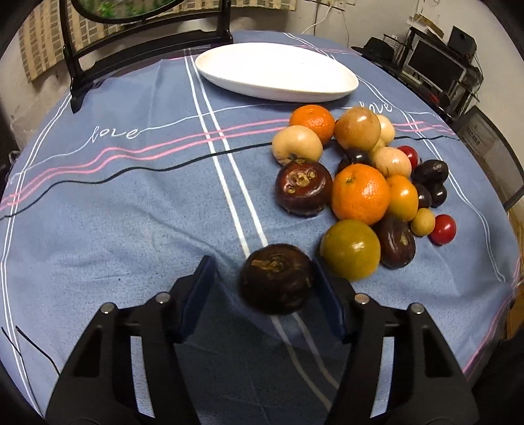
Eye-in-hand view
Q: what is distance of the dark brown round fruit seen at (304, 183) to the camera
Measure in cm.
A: 13.5 cm.
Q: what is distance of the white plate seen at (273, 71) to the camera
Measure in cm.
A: 28.1 cm.
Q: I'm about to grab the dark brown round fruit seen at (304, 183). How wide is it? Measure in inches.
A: 1.6 in.
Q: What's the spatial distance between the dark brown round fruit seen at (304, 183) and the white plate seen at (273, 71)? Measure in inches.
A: 10.1 in.
